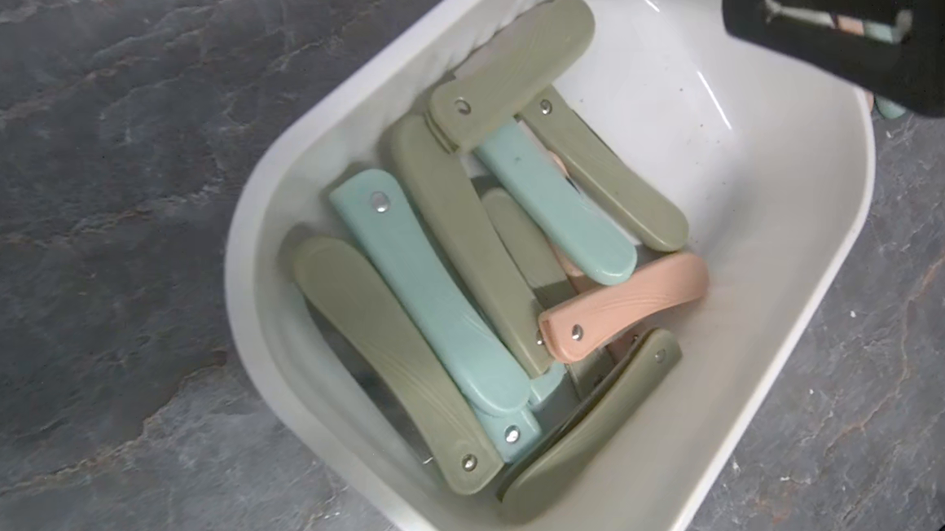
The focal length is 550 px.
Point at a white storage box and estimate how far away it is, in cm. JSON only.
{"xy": [750, 137], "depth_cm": 28.4}
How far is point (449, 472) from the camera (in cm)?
19.2
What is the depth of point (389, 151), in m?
0.190
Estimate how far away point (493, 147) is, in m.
0.206
